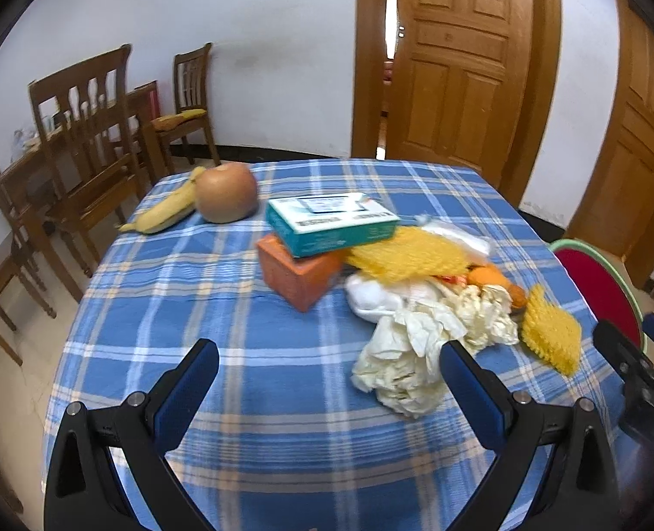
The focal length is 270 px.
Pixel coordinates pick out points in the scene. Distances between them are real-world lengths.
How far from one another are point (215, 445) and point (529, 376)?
229mm

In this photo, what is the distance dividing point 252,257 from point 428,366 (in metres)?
0.182

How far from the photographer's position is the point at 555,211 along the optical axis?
3.374ft

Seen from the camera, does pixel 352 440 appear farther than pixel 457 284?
No

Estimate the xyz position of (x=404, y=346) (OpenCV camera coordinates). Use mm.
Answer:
(37, 39, 121)

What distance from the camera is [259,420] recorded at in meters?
0.140

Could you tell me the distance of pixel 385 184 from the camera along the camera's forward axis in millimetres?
352

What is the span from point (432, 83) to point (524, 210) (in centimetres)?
88.6

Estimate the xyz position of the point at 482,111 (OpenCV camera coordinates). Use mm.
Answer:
(858, -854, 1104)

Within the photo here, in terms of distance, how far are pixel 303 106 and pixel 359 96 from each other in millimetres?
342

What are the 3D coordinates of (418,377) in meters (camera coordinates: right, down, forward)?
(0.046, 0.057, 0.121)

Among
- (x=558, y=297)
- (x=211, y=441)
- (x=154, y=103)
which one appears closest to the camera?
(x=211, y=441)

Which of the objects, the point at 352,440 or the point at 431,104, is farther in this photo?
the point at 431,104

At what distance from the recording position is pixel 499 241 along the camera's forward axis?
10.58 inches

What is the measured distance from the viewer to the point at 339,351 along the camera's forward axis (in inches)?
6.93

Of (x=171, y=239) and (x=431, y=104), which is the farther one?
(x=431, y=104)

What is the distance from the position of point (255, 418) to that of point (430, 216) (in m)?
0.254

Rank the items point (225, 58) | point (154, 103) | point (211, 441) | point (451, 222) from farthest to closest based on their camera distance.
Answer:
point (154, 103), point (225, 58), point (451, 222), point (211, 441)

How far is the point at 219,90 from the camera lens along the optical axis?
138.6cm

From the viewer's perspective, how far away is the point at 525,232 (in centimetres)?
28.5

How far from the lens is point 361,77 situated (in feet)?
3.504

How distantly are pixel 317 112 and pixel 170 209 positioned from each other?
131.9 centimetres

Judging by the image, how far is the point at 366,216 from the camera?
191 mm
